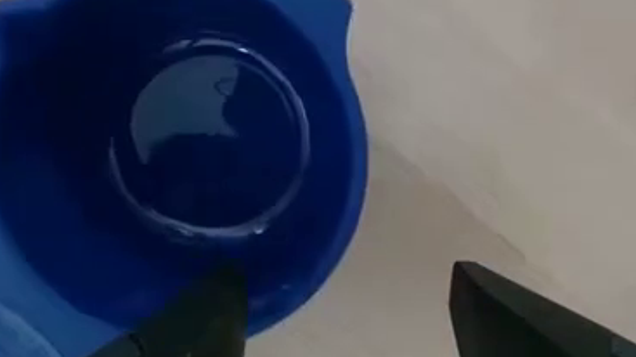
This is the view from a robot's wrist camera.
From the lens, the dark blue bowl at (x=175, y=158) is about 0.151 m away.
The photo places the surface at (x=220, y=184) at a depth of 0.152 m.
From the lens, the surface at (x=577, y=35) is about 0.150 m away.
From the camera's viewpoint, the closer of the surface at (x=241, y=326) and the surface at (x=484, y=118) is the surface at (x=241, y=326).
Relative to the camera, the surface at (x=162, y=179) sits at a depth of 0.151 m.
